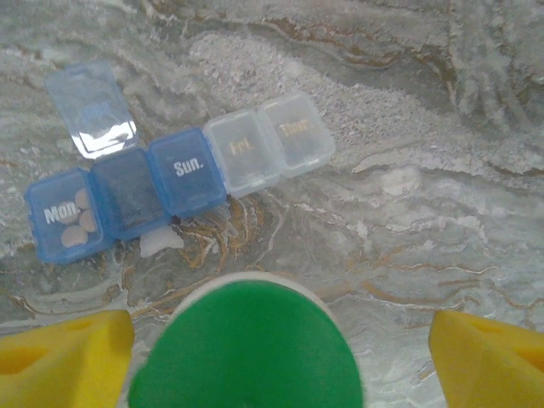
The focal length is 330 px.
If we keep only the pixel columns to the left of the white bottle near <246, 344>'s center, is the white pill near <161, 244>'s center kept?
yes
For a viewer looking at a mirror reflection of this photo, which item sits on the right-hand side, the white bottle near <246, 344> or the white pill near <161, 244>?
the white pill
